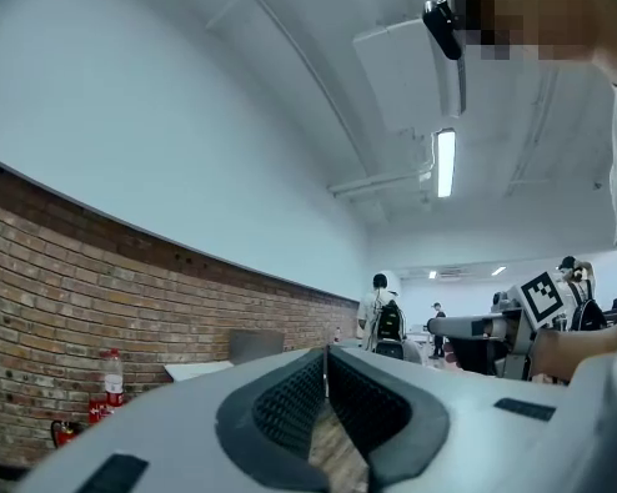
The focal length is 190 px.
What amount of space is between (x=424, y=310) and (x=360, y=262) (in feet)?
9.846

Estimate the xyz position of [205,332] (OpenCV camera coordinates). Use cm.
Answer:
(-66.9, 54.3, 107.2)

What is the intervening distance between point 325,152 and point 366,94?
880 millimetres

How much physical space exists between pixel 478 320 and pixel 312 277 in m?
1.803

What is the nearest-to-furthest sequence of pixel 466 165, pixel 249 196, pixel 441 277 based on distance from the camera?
pixel 249 196
pixel 466 165
pixel 441 277

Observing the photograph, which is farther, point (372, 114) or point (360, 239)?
point (360, 239)

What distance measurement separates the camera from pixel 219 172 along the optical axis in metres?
1.138

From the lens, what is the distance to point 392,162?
246.1 cm

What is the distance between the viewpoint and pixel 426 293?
4635mm

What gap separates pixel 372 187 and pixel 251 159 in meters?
1.615

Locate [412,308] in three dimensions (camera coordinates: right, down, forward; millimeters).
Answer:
(2956, 1767, 4735)

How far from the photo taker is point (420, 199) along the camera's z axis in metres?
2.622

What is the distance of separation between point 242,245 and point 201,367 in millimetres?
817

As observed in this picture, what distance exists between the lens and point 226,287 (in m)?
1.264

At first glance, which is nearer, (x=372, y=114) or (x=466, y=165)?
(x=372, y=114)

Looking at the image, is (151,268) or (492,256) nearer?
(151,268)

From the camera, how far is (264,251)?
4.654ft

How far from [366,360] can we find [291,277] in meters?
1.599

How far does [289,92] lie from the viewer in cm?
162.3

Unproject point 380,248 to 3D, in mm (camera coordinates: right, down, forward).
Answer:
(1431, 42, 3608)

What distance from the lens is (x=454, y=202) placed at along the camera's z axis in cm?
289.6

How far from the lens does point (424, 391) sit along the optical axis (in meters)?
0.053

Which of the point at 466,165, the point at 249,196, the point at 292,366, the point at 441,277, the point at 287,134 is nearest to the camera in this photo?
the point at 292,366
